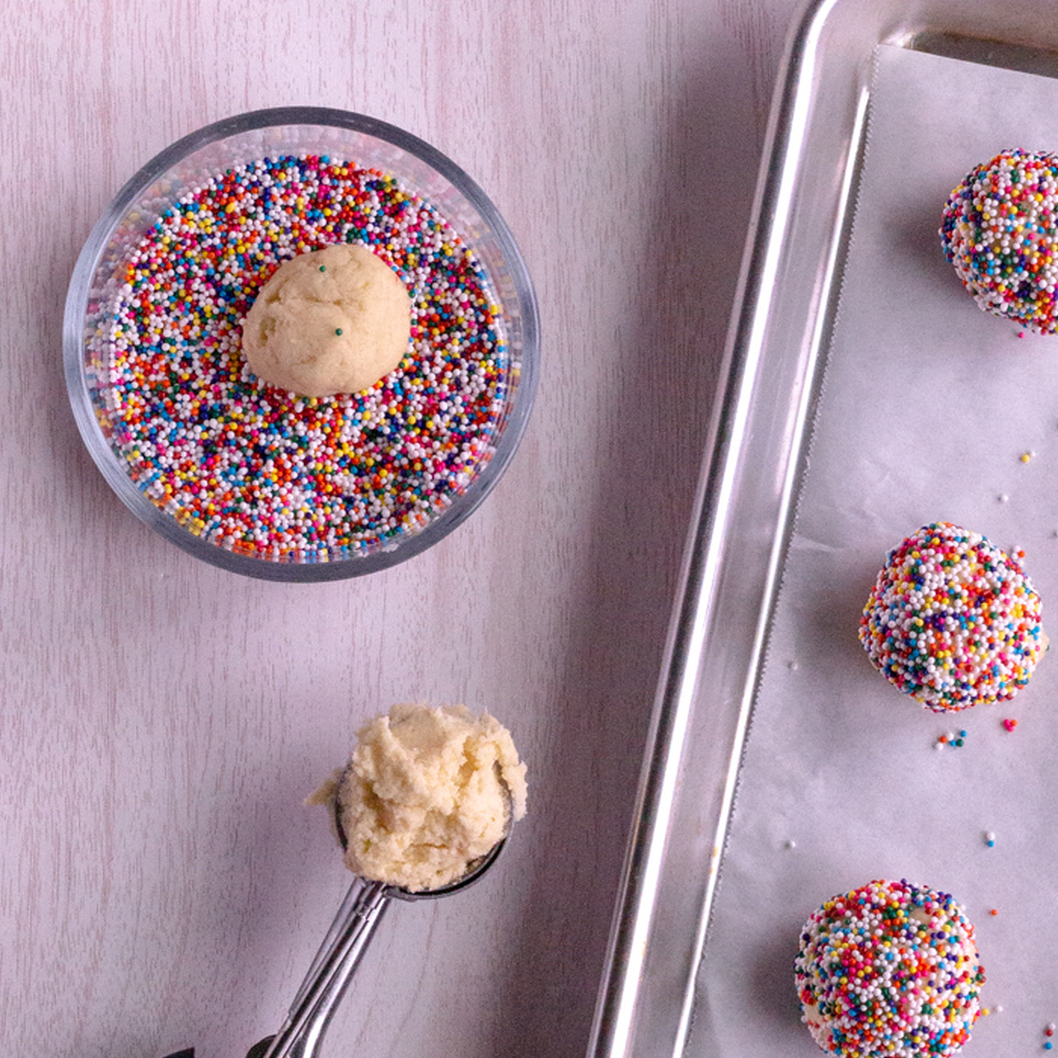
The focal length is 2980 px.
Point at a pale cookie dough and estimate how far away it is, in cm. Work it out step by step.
Pixel: (426, 794)
Edges: (345, 856), (507, 730)
Apparent span = √((507 - 345)² + (856 - 730)²) = 205 px
True span ≈ 4.0 cm
Depth = focal length · true span / apparent span = 2980 · 4.0 / 205 = 58.1 cm
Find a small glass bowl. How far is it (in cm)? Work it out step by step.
Pixel: (194, 179)
Edges: (62, 331), (531, 287)
Apparent span = √((531 - 62)² + (331 - 287)²) = 471 px
True span ≈ 9.8 cm
Depth = focal length · true span / apparent span = 2980 · 9.8 / 471 = 62.0 cm
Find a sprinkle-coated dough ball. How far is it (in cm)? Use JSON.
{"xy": [889, 978], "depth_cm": 60.3}
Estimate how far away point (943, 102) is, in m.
0.632
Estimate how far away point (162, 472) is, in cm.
61.6
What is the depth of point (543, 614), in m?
0.634
